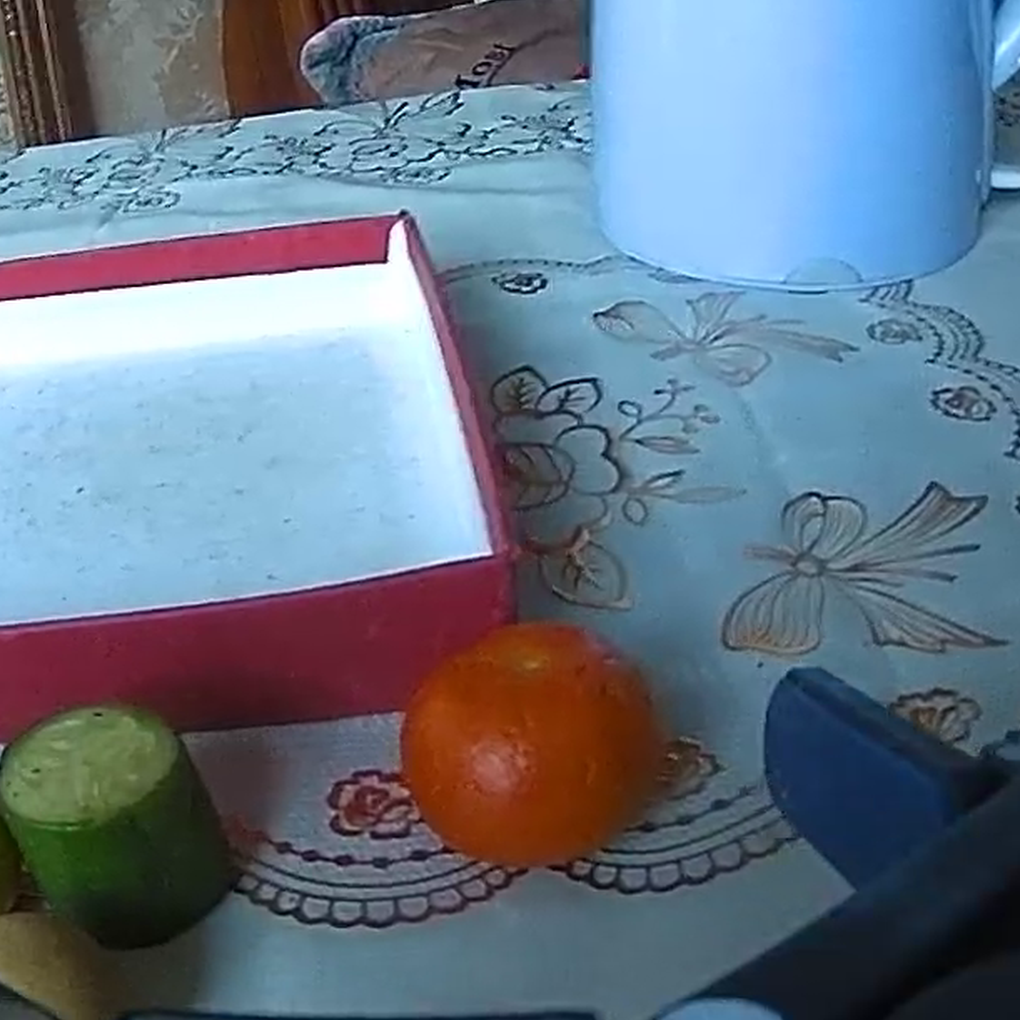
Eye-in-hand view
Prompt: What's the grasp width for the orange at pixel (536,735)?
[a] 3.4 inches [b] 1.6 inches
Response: b

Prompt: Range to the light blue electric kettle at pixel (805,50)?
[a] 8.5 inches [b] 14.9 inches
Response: b

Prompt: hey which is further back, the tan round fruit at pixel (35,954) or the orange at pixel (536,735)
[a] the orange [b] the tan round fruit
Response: a

